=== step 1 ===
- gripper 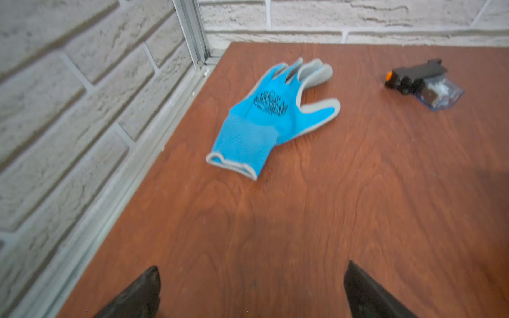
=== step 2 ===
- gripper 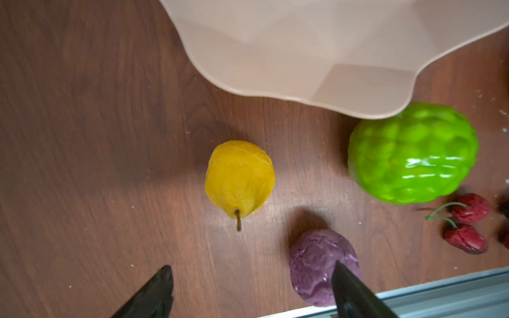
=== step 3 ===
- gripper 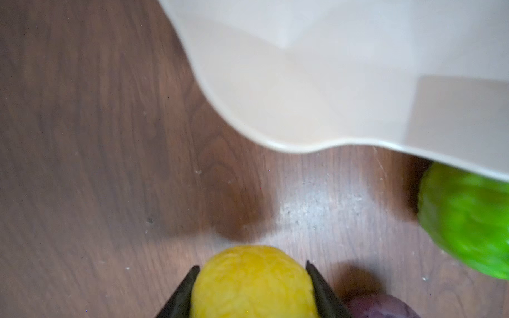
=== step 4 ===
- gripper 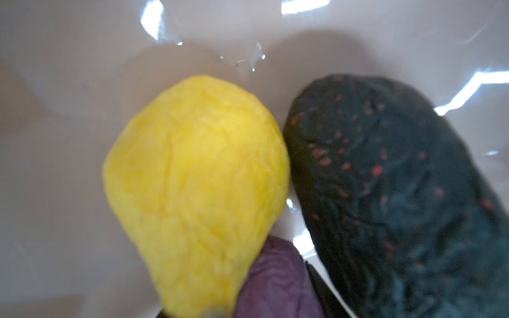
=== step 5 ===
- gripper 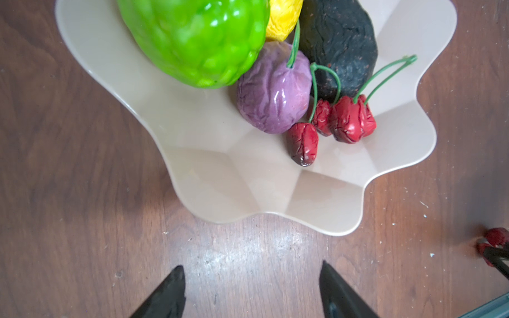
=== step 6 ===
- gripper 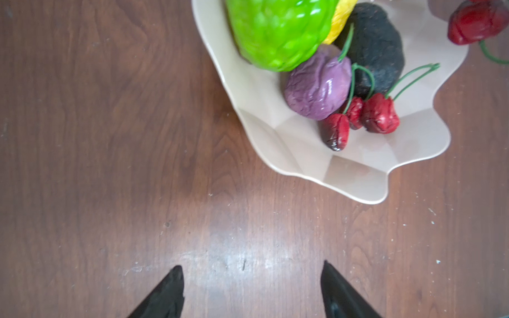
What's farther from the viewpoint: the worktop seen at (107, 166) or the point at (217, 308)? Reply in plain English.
The point at (217, 308) is further away.
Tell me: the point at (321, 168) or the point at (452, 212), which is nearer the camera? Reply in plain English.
The point at (321, 168), I think.
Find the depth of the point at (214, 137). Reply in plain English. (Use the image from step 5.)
I'd say 14.3 cm.
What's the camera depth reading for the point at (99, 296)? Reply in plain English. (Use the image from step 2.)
It's about 17.7 cm away.
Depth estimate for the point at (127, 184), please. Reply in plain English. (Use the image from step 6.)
About 15.5 cm from the camera.
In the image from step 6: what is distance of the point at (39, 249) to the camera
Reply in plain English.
Depth: 13.8 cm.
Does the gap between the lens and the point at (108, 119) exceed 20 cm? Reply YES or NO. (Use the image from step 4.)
NO.
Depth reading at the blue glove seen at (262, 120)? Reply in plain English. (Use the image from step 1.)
Looks like 23.6 cm.
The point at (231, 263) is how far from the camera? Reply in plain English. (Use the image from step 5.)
Estimated at 17.1 cm.
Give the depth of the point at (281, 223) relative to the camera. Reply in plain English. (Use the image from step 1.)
Roughly 17.1 cm.
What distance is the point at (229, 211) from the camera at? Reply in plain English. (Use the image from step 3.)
Estimated at 12.2 cm.
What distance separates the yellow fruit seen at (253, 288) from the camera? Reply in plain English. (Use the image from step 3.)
Looks like 6.0 cm.
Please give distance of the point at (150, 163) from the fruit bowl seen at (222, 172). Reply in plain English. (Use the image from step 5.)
~6.5 cm
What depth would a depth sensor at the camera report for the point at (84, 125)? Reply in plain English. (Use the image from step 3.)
Roughly 10.7 cm.
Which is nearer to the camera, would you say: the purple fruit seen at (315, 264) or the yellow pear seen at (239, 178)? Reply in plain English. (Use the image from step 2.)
Closer: the yellow pear
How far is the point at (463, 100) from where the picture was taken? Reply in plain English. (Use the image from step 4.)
Looks like 8.6 cm.
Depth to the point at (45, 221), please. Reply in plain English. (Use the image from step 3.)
Depth: 11.5 cm.
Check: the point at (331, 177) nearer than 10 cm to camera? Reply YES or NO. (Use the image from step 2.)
NO.
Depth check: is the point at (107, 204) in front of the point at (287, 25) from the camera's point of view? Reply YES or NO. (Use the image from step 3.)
NO.
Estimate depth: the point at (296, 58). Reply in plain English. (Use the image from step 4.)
Its depth is about 7.4 cm.
